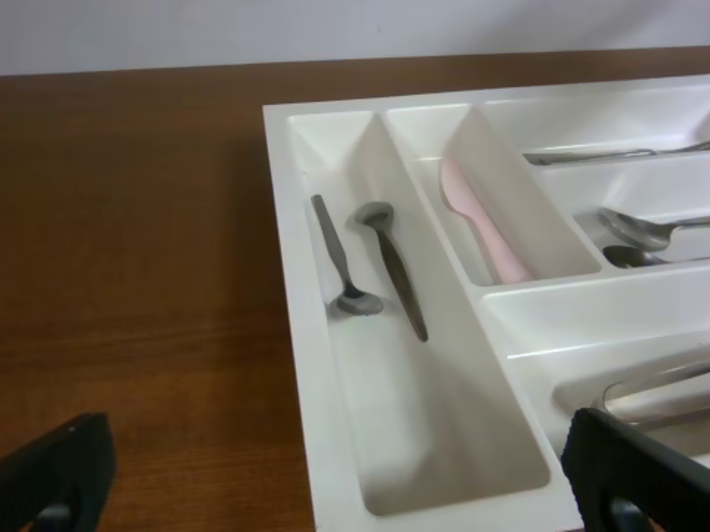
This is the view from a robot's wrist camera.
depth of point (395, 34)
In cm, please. 56.5
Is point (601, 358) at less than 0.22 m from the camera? No
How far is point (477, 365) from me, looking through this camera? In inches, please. 9.2
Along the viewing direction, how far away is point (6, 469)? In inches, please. 2.7
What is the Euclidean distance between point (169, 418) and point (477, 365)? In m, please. 0.158
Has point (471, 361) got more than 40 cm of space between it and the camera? No
